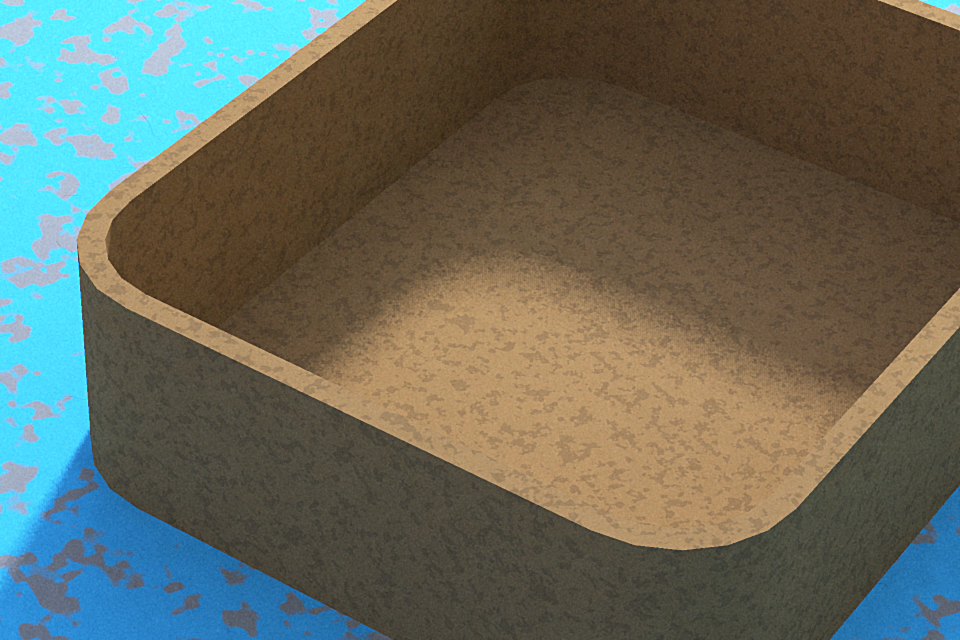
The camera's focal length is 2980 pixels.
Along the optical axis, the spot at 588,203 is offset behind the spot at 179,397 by 14 centimetres.
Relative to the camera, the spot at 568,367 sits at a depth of 84 centimetres.
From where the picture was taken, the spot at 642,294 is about 87 centimetres away.
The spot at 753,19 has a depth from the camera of 91 centimetres.
